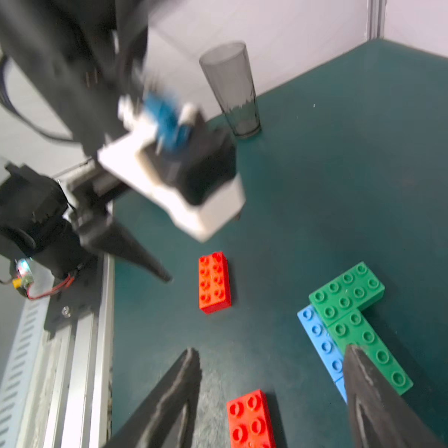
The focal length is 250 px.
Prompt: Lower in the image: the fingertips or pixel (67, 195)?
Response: the fingertips

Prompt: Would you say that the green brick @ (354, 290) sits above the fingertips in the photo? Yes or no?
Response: yes

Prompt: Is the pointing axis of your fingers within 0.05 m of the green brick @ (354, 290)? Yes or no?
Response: no

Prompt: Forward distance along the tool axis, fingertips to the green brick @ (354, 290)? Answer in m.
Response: roughly 0.129 m

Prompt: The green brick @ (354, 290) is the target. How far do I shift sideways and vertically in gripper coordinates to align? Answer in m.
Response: right: 0.089 m, down: 0.077 m

